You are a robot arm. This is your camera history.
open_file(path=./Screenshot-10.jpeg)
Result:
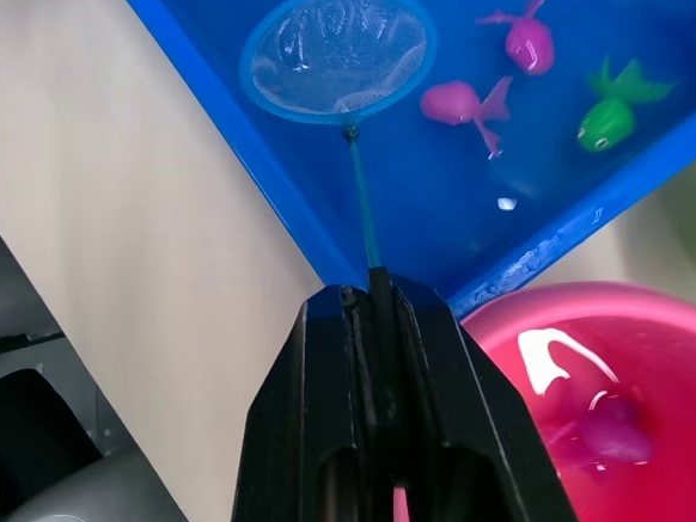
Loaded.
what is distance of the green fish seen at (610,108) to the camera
18.4 centimeters
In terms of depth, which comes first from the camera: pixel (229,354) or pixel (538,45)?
pixel (538,45)
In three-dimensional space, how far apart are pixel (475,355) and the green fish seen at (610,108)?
16.2 centimeters
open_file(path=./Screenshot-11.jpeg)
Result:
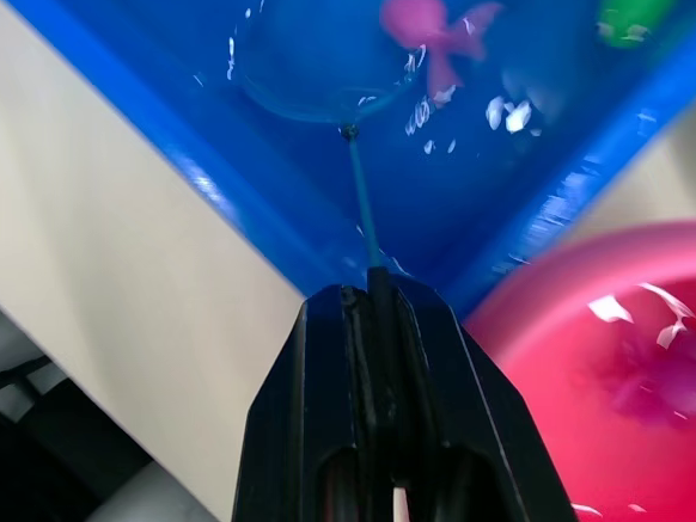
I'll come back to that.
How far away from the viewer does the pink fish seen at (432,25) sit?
15.6 centimeters
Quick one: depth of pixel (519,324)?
10.0 centimeters
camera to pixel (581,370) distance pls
16.3 centimeters
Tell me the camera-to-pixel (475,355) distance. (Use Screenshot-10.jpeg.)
6.7 centimeters
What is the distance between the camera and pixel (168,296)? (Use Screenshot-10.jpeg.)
23.0 centimeters
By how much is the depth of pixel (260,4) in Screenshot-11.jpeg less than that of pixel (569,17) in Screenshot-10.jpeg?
3.2 centimeters
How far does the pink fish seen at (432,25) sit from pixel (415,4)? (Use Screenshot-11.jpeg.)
0.9 centimeters
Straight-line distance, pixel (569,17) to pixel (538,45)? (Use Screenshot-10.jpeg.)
2.3 centimeters
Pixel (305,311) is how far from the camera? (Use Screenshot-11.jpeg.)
7.4 centimeters
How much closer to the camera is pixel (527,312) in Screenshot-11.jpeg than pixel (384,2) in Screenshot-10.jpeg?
7.7 centimeters
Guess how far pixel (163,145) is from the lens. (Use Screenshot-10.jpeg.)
23.9 centimeters
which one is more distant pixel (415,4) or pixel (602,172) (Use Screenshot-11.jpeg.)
pixel (415,4)
